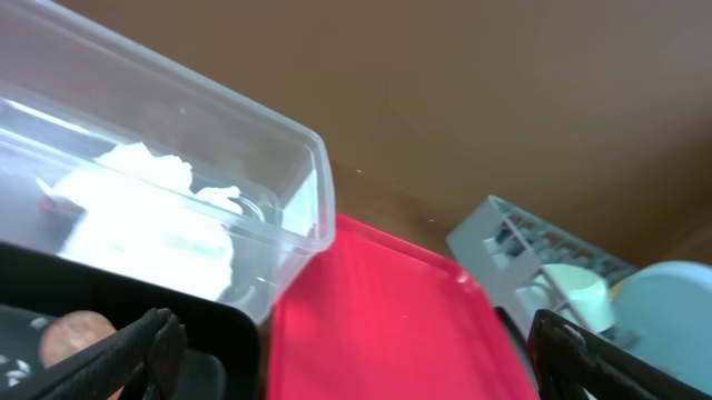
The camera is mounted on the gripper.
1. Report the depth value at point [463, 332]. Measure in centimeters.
42 centimeters
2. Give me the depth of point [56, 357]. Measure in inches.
7 inches
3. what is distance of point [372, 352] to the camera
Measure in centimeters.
32 centimeters
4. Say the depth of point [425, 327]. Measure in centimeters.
39 centimeters
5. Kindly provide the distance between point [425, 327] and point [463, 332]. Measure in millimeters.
62 millimeters
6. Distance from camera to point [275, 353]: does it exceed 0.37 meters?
no
